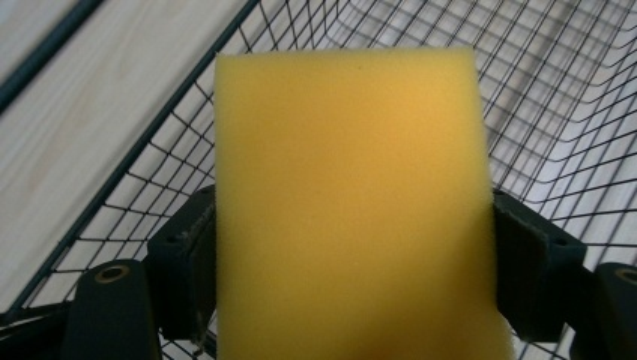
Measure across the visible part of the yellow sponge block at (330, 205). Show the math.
Actual size ≈ 6.5 cm
Edge pixels: (216, 207), (490, 203)
Size in pixels = sqrt((490 - 216)^2 + (207 - 203)^2) = 274 px
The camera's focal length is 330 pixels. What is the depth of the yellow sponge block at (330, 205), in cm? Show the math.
Distance = focal length * actual size / size in pixels = 330 * 6.5 / 274 = 7.8 cm
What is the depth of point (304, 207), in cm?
7.6
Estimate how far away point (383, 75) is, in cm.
7.8
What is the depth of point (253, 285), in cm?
7.4
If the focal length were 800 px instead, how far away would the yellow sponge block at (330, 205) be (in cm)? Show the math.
Distance = focal length * actual size / size in pixels = 800 * 6.5 / 274 = 19.0 cm
